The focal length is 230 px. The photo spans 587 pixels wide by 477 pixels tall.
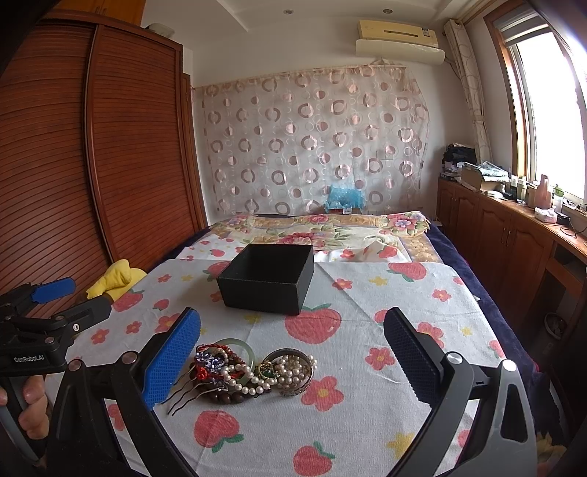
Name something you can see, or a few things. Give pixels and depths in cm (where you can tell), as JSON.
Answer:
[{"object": "green bangle", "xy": [240, 347]}, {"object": "floral quilt", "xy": [319, 228], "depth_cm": 139.6}, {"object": "pearl strand", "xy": [256, 378]}, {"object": "open black box", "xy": [269, 278]}, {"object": "metal bangle", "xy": [293, 367]}]

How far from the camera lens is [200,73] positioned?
1788mm

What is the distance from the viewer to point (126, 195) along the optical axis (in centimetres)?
83.2

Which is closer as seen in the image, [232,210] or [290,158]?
[290,158]

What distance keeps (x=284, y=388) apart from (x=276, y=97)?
2.27 meters

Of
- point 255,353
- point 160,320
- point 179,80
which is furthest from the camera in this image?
point 179,80

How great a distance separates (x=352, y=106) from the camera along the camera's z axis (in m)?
1.75

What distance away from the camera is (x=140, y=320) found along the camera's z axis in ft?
1.04

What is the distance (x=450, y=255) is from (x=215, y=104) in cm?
241.7

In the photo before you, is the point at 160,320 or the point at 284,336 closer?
the point at 284,336

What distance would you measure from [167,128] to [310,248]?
1.24 m

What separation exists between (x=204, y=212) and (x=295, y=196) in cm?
104.8

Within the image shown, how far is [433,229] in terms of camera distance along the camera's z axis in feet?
3.90

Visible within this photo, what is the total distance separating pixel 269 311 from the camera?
32.8 centimetres

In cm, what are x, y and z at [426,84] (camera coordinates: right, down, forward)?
(130.2, -157.9, 146.8)

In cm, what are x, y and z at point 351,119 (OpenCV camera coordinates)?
(54.4, -118.2, 180.8)

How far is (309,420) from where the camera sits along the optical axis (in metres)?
0.17

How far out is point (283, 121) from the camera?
1917 mm
